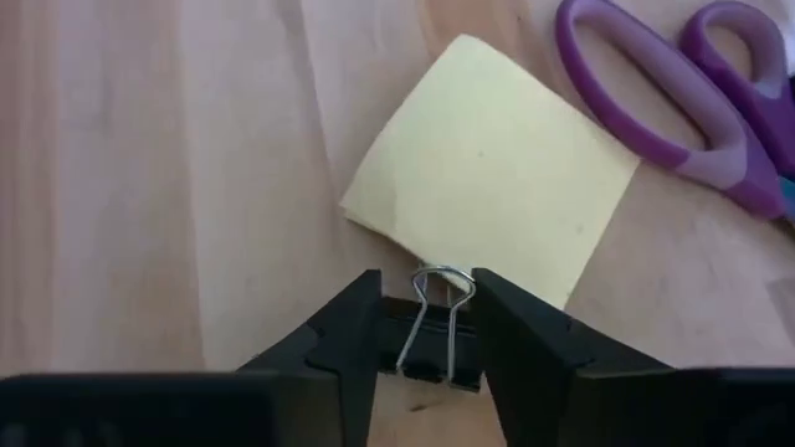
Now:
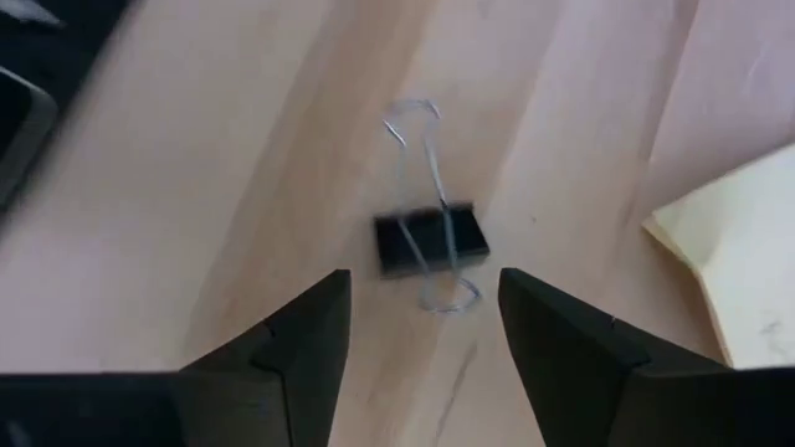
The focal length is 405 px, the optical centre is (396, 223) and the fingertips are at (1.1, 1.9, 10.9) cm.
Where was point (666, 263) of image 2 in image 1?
[379, 242]
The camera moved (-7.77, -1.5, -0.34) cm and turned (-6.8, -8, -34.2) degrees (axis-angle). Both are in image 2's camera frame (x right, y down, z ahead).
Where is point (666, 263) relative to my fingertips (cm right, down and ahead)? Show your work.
Match in image 1: (379, 242)
Lens distortion: small
Corrected for the turn = (379, 242) rotated by (6.8, 8, 34.2) degrees = (439, 200)
Parallax in x = 439 - 666 = -227 px
Pixels from centre = 439 - 396 = 43 px
Depth = (focal length · move right - pixels from centre · move ahead) / parallax = (405 · (-7.77) - 43 · (-0.34)) / (-227) = (-3146.85 - (-14.62)) / (-227) = -3132.23 / (-227) = 13.8 cm
Right of the camera = (x - centre x) · depth / focal length = (666 - 396) · 13.8 / 405 = 9.2 cm
Down from the camera = (y - centre y) · depth / focal length = (263 - 223) · 13.8 / 405 = 1.4 cm
Offset = (right, down, depth) - fingertips = (9.2, 1.4, 13.8) - (1.1, 1.9, 10.9) = (8.1, -0.5, 2.9) cm
Would the fingertips close on that exact spot? no
